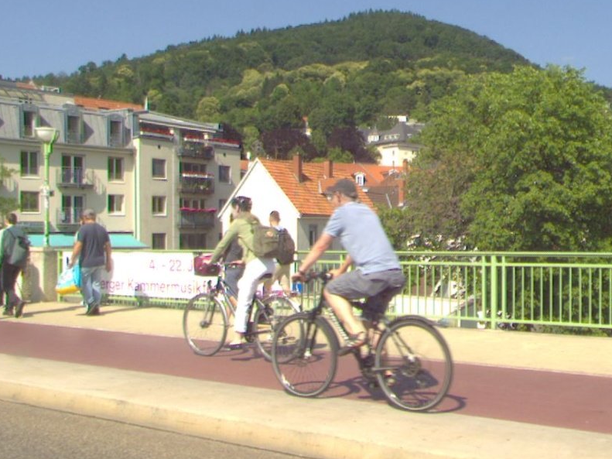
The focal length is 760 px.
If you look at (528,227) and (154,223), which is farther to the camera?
(154,223)

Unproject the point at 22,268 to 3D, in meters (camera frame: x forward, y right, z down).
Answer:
(13.82, -4.83, 0.66)

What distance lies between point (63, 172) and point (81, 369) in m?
50.8

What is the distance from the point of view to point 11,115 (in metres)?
54.9

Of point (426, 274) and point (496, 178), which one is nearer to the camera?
point (426, 274)

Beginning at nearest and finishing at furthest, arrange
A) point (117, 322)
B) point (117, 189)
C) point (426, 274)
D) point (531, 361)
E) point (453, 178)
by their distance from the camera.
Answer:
point (426, 274)
point (531, 361)
point (117, 322)
point (453, 178)
point (117, 189)

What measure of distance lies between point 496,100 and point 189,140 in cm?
3659

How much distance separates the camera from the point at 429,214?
34319mm

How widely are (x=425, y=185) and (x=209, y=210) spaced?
30.6 meters

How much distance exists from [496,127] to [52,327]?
28.2 meters

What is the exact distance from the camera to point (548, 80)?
31.7 m

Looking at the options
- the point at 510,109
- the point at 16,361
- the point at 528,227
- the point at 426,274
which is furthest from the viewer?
the point at 510,109

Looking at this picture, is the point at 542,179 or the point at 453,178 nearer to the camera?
the point at 542,179

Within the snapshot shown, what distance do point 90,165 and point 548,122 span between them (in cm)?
3690

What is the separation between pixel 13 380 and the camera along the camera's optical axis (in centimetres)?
784

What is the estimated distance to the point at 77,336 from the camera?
10.6m

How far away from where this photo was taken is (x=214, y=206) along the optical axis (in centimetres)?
6542

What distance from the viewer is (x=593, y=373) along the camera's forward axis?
7009 mm

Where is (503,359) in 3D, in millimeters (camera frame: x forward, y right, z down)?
(7903, 2112, 1338)

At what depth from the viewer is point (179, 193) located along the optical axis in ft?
205

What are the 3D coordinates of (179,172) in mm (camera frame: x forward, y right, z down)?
(62288, -9805, -4326)

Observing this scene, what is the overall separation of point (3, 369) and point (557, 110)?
88.3 feet

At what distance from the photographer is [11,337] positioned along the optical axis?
35.4 feet
